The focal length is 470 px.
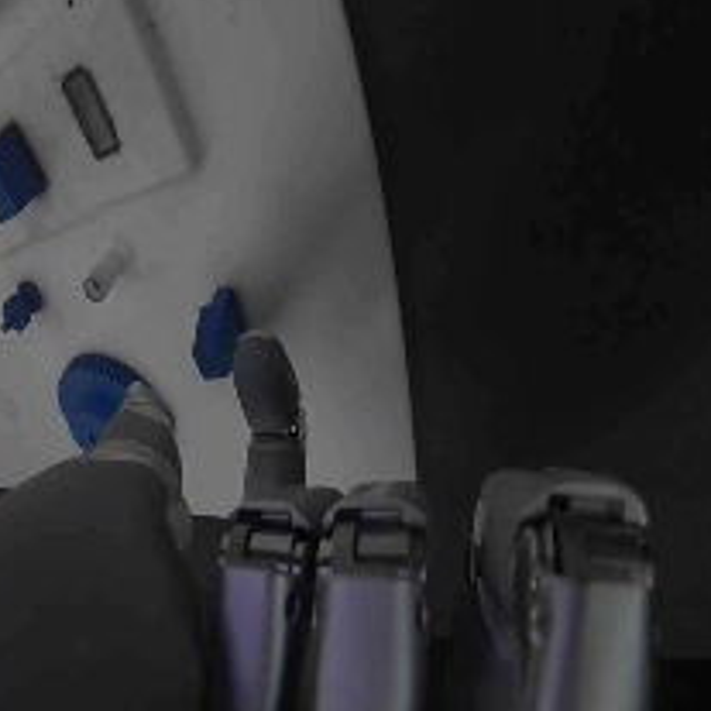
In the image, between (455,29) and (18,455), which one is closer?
(455,29)

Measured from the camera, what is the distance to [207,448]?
21.9 cm

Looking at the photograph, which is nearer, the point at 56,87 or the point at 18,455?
the point at 56,87

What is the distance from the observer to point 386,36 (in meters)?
0.119

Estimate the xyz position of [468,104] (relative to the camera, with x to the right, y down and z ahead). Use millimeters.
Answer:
(34, -54, 126)

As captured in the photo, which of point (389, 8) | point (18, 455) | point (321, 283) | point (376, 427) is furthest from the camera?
point (18, 455)

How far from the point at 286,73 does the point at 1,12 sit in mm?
94

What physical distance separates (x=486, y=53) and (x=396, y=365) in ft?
0.294

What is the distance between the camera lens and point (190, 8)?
11.2 cm

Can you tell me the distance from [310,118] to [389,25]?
3.0 centimetres

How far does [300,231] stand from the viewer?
0.150 m

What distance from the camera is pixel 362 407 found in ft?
0.619

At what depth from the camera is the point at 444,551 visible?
0.780ft

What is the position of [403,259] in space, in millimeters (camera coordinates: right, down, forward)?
(16, -25, 156)

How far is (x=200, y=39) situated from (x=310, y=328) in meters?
0.086

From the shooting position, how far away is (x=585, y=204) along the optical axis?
13.4 cm

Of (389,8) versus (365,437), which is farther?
(365,437)

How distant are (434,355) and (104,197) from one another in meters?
0.124

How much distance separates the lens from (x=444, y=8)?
4.45 inches

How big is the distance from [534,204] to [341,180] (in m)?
0.057

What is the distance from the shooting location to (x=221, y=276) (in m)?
0.162

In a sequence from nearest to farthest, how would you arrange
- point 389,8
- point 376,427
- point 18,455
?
point 389,8, point 376,427, point 18,455

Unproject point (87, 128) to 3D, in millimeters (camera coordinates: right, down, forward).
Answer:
(-78, -60, 123)
